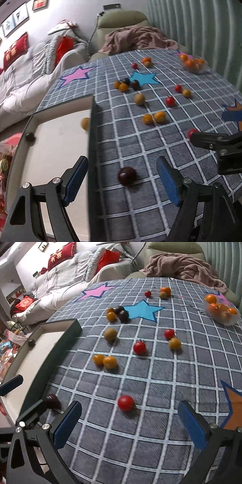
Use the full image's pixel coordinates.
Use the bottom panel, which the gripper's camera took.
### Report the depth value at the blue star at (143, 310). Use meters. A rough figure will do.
0.28 meters

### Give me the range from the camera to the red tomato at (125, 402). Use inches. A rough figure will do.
6 inches

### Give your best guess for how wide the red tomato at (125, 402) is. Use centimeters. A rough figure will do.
2 centimeters

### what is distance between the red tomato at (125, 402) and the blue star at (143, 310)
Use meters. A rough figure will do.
0.24 meters

